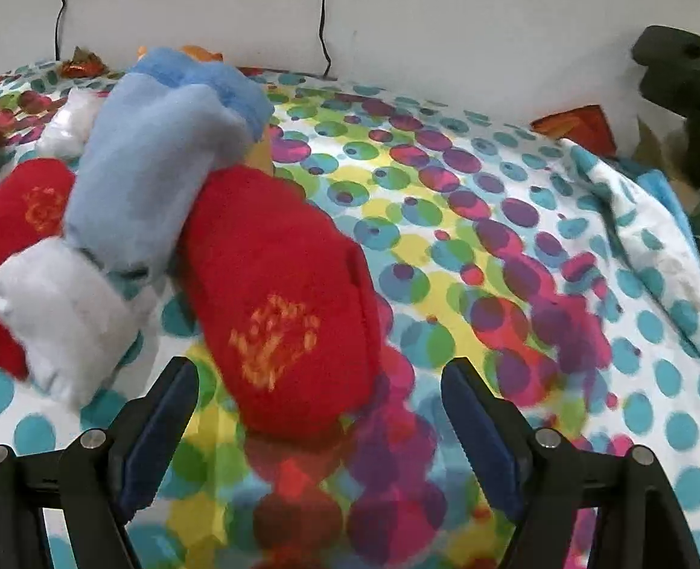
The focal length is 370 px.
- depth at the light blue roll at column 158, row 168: 11.3 cm
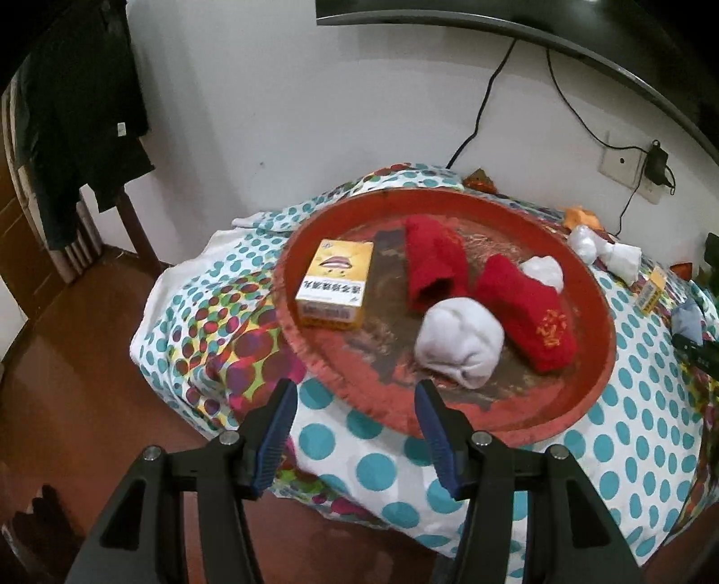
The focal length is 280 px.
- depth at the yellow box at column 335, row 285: 21.5 cm
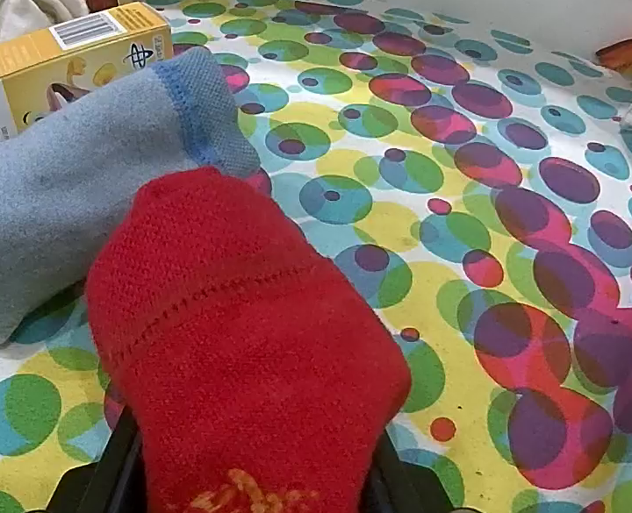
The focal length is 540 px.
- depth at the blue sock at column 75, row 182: 12.2 cm
